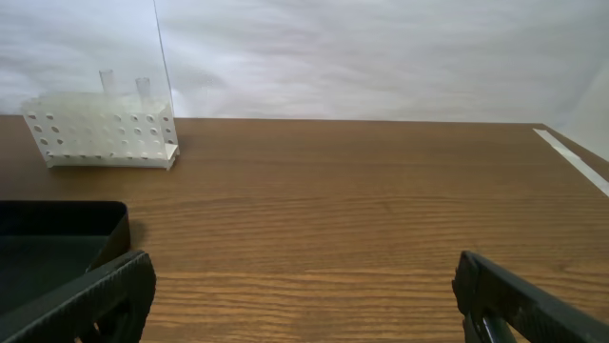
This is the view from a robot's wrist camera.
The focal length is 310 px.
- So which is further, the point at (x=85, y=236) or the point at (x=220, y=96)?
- the point at (x=220, y=96)
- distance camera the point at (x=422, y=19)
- about 541 mm
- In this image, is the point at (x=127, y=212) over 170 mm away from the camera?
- yes
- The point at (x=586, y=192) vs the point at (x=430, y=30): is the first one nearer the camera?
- yes
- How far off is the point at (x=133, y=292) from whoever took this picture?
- about 85 mm
